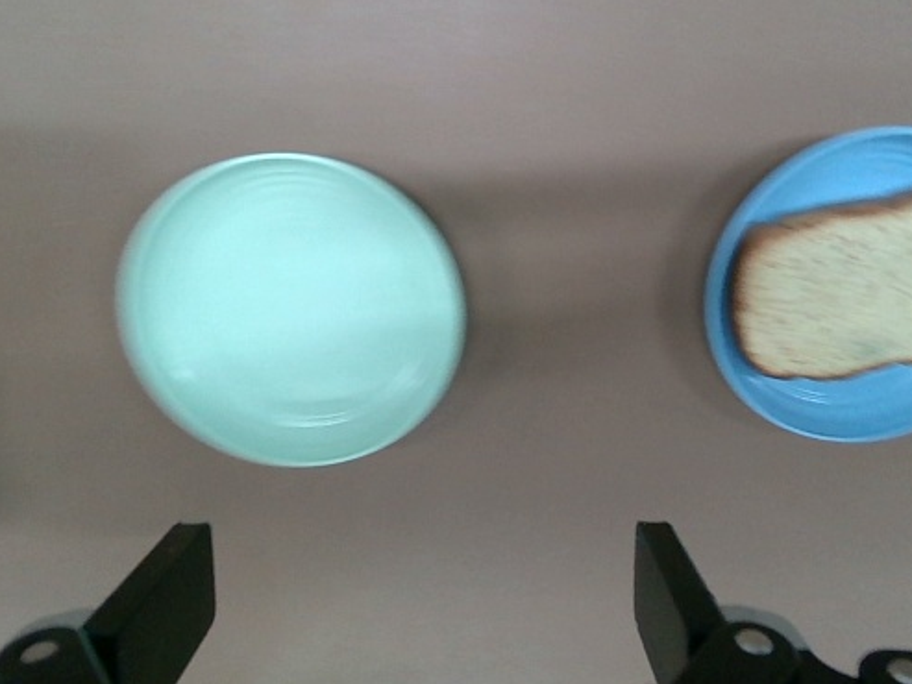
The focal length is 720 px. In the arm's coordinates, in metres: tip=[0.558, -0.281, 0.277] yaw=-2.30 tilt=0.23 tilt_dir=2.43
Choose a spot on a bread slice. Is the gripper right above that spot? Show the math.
Bread slice: pixel (850, 287)
Where the gripper would land: (451, 223)
Error right in the picture ≈ 0.234 m
Error up in the picture ≈ -0.037 m
Picture right, in the arm's axes = (cos(yaw), sin(yaw)) = (cos(-2.30), sin(-2.30)) = (-0.666, -0.746)
Picture up, in the arm's axes = (-sin(yaw), cos(yaw)) = (0.746, -0.666)
Move = error right × picture right + error up × picture up = 0.234 × (-0.666, -0.746) + (-0.037) × (0.746, -0.666) = (-0.183, -0.150) m
New position = tip + move = (0.558, -0.281) + (-0.183, -0.150) = (0.375, -0.431) m
Distance to move = √((-0.183)² + (-0.150)²) = 0.237 m
Lined up (within 0.02 m)? 0.237 ≥ 0.02, so no
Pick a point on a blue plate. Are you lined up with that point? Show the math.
Blue plate: pixel (866, 165)
Where the gripper would land: (451, 223)
Error right in the picture ≈ 0.244 m
Error up in the picture ≈ 0.032 m
Picture right, in the arm's axes = (cos(yaw), sin(yaw)) = (cos(-2.30), sin(-2.30)) = (-0.666, -0.746)
Picture up, in the arm's axes = (-sin(yaw), cos(yaw)) = (0.746, -0.666)
Move = error right × picture right + error up × picture up = 0.244 × (-0.666, -0.746) + 0.032 × (0.746, -0.666) = (-0.139, -0.203) m
New position = tip + move = (0.558, -0.281) + (-0.139, -0.203) = (0.419, -0.484) m
Distance to move = √((-0.139)² + (-0.203)²) = 0.246 m
Lined up (within 0.02 m)? 0.246 ≥ 0.02, so no
